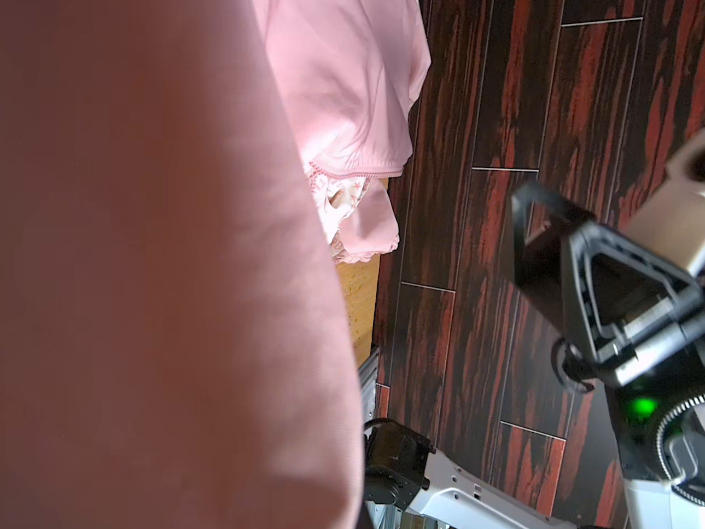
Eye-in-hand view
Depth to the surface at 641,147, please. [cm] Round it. 64 centimetres
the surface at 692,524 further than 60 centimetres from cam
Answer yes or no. no
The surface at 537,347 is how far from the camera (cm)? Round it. 72 centimetres
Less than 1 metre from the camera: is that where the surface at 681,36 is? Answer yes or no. yes
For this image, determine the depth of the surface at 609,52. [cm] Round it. 64 centimetres
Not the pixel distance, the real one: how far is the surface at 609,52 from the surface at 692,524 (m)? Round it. 0.63 metres
